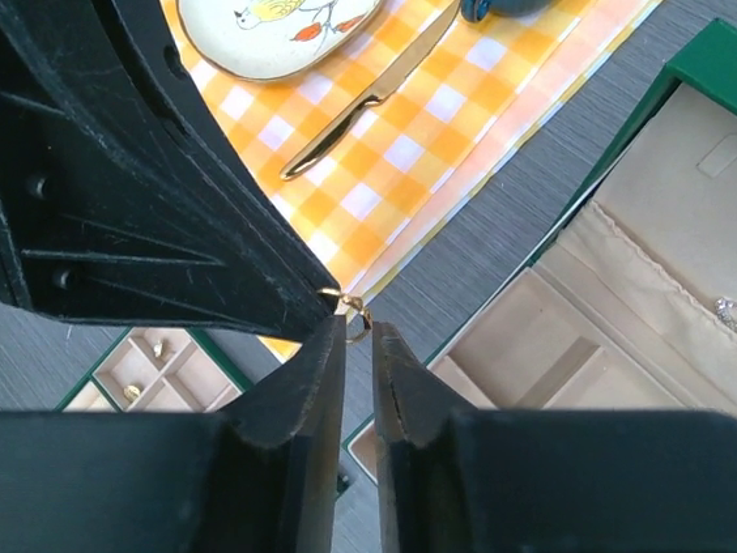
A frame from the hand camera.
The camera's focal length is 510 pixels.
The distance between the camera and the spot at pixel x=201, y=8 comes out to 46.2 cm.
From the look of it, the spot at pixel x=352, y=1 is 43.7 cm from the camera.
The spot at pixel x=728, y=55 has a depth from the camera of 16.7 cm.
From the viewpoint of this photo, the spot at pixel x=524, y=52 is 40.4 cm away.
